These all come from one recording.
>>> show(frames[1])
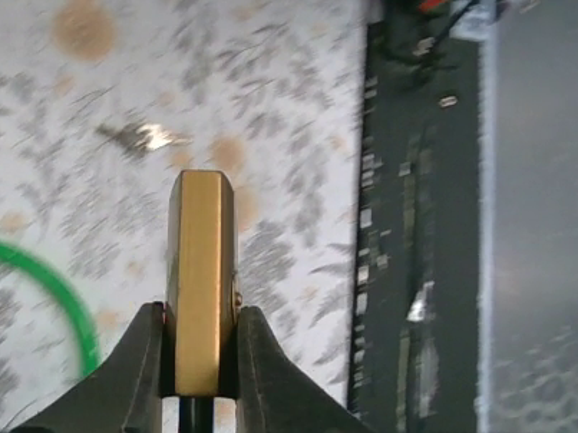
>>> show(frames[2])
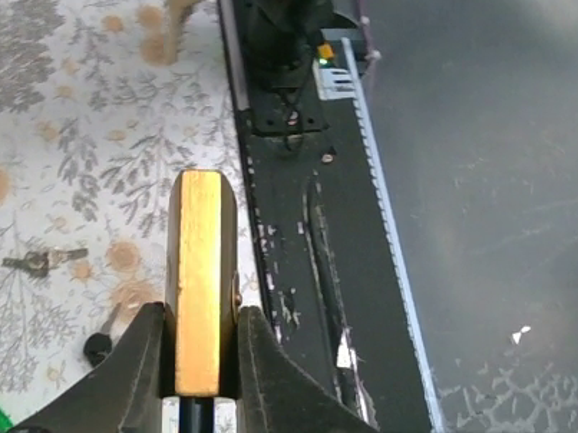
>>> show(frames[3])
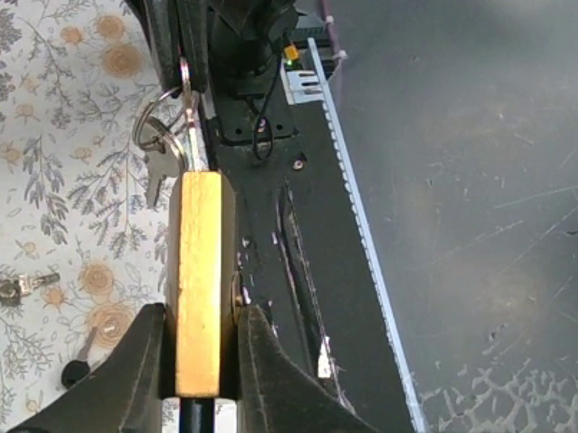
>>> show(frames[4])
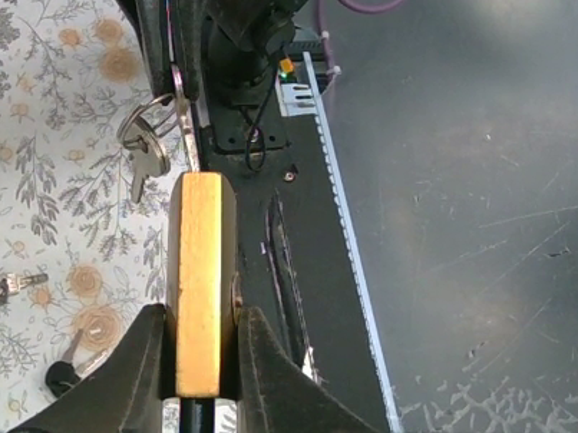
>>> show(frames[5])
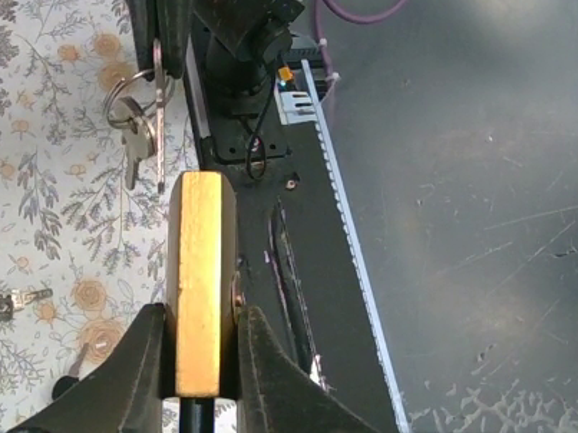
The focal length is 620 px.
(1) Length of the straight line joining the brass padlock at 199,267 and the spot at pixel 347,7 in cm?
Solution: 63.9 cm
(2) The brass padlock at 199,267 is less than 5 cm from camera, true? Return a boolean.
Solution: false
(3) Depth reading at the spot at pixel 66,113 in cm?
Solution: 56.6 cm
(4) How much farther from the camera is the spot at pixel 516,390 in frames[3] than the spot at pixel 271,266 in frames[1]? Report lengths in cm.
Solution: 8.0 cm
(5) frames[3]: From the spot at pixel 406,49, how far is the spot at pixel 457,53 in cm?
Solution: 5.8 cm
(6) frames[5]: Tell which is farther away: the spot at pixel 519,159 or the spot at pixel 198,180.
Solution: the spot at pixel 519,159
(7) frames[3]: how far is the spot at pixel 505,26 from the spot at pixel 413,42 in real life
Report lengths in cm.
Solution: 11.7 cm
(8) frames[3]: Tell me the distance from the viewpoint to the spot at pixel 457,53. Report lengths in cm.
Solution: 69.2 cm
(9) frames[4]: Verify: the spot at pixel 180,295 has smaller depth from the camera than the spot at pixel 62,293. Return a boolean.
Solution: true
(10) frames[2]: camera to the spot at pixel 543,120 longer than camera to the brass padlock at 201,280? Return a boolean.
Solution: true
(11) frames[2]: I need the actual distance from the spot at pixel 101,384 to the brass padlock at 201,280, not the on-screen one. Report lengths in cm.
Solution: 3.3 cm
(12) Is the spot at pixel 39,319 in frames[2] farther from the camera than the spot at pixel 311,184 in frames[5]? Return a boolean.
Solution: false
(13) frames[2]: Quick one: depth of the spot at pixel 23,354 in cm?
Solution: 47.0 cm
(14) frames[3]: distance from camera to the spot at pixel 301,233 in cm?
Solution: 56.7 cm
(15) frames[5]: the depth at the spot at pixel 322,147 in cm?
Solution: 62.2 cm
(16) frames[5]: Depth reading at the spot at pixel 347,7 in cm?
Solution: 70.5 cm
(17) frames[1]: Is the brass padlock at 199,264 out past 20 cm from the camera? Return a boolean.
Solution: false
